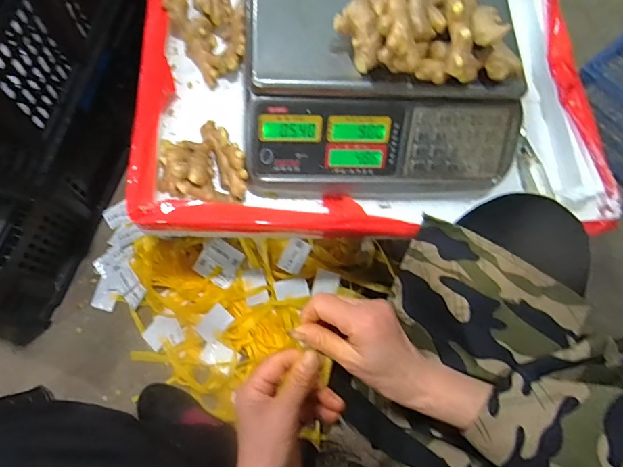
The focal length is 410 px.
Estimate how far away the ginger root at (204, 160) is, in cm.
52.2
